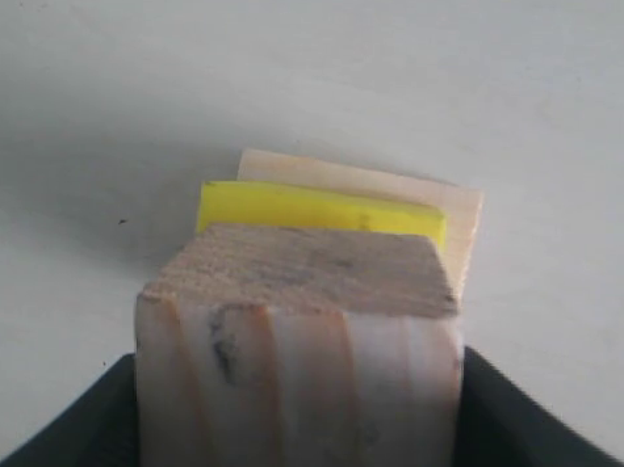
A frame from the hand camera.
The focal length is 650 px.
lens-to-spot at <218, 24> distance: 30 cm.
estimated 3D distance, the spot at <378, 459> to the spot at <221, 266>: 4 cm.
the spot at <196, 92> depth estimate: 30 cm.
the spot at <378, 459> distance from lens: 9 cm.
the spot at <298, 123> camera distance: 30 cm.
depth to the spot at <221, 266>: 11 cm.
